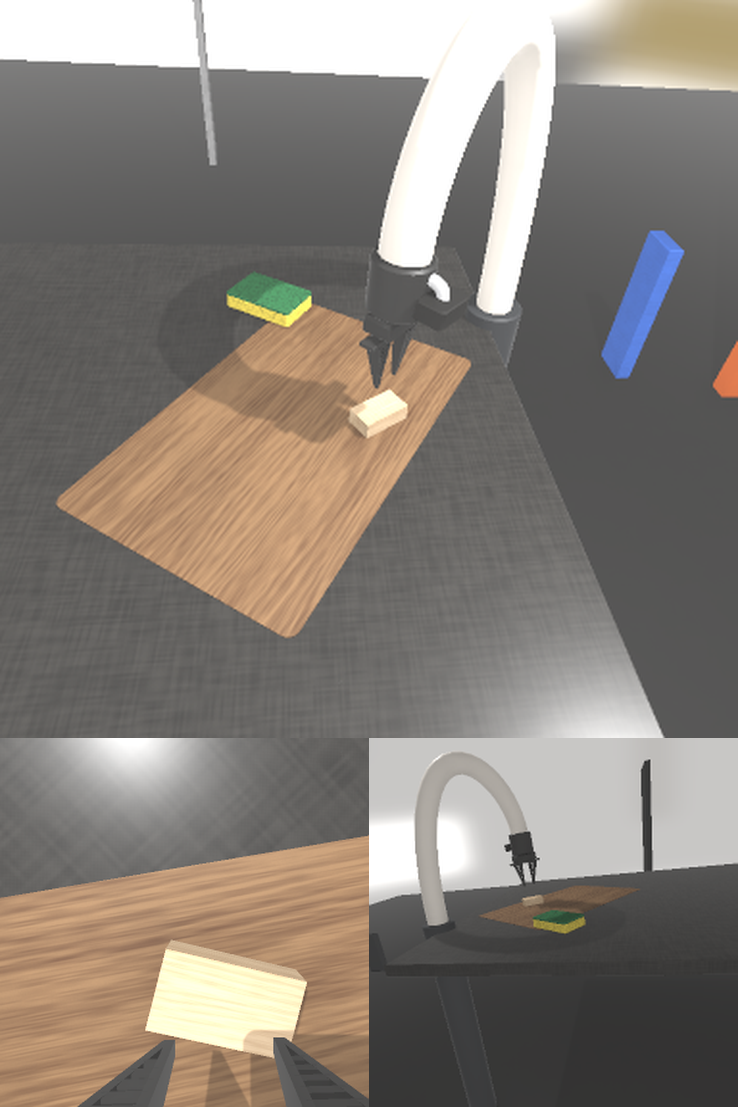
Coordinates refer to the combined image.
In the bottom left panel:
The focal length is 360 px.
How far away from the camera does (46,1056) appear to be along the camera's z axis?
0.645 ft

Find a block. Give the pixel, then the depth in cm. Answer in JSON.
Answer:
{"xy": [225, 999], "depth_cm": 16.4}

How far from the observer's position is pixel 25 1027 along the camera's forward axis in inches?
7.70

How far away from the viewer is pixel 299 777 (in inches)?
6.69

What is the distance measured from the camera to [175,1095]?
195 mm

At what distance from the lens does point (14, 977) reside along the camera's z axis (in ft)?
0.63

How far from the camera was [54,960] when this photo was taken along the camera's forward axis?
190 mm

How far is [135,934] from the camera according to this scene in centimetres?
18.6

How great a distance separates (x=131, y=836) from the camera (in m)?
0.18
